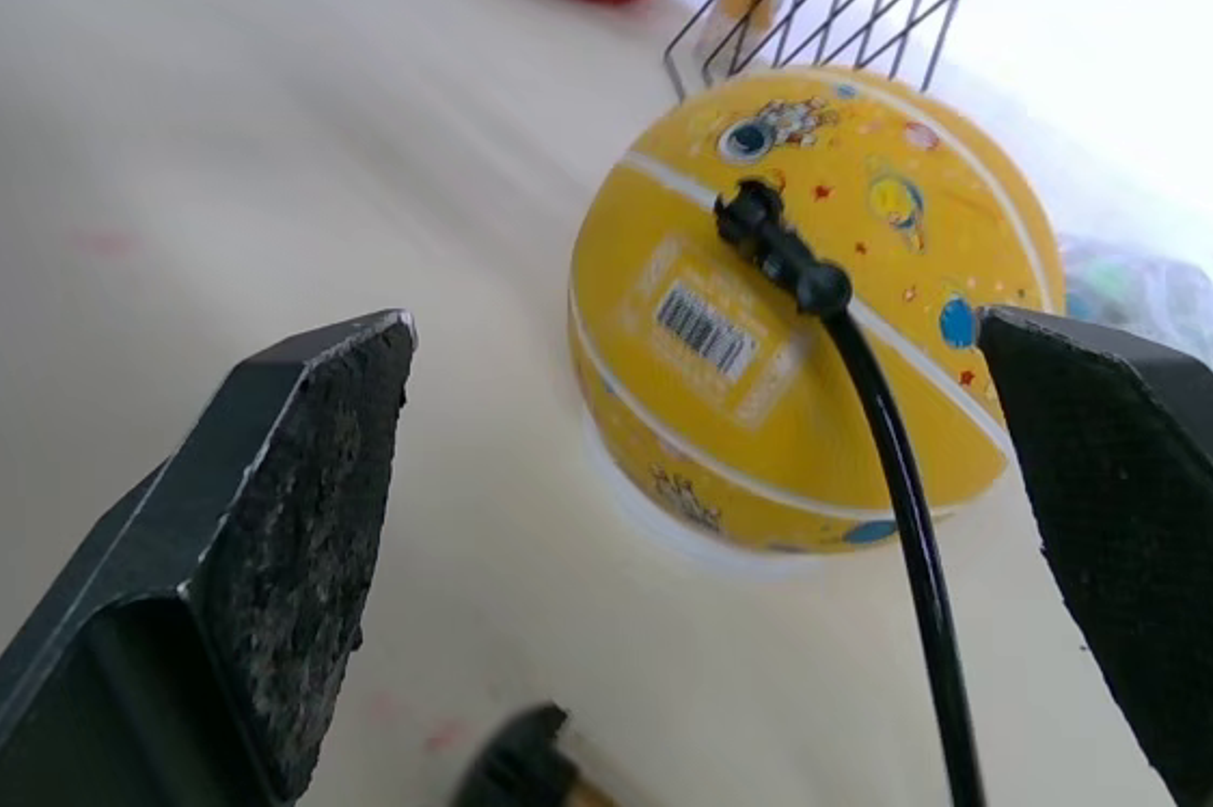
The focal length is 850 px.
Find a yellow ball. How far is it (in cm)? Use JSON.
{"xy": [721, 398], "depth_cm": 24.2}
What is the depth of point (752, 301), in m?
0.235
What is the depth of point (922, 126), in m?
0.253
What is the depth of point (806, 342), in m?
0.230
